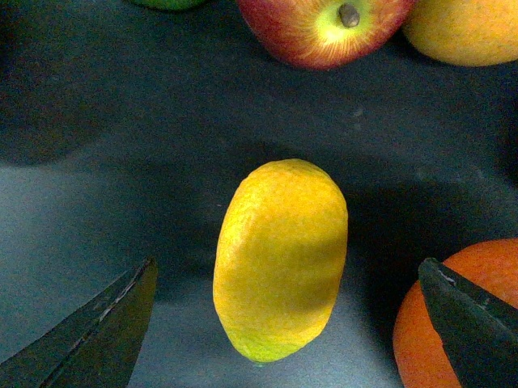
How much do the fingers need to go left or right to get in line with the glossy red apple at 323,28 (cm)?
1.8 cm right

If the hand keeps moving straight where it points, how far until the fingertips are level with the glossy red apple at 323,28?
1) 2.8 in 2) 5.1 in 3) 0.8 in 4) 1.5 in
1

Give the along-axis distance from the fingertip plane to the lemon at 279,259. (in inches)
0.4 in

